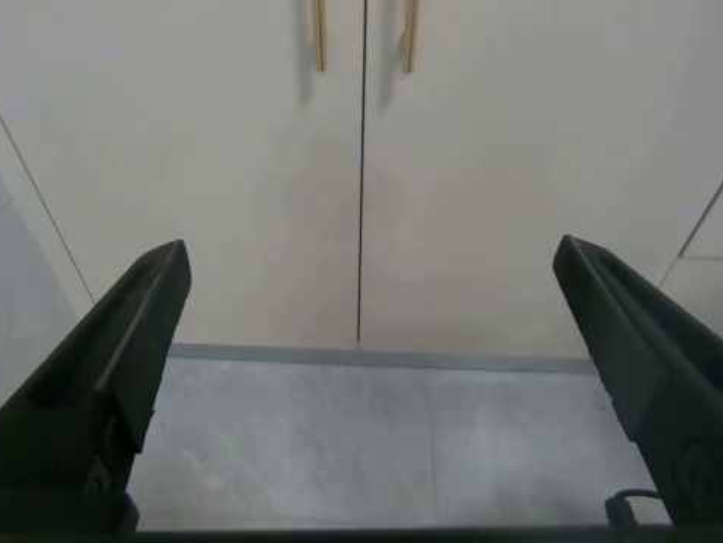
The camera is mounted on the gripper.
Of the two, the surface at (404, 251) and the surface at (112, 36), the farther is the surface at (404, 251).
The estimated depth of the surface at (389, 486) from the camera is 29.6 in.
Seen from the camera, the surface at (353, 151) lies at a depth of 21.7 in.
From the surface at (363, 493) to the surface at (633, 230) it is 20.8 in.
The distance between the lens and the surface at (579, 370) is 35.3 in.
The surface at (363, 493) sits 29.2 in from the camera.
The distance separating the surface at (404, 251) and the surface at (112, 36) is roughly 16.0 in.
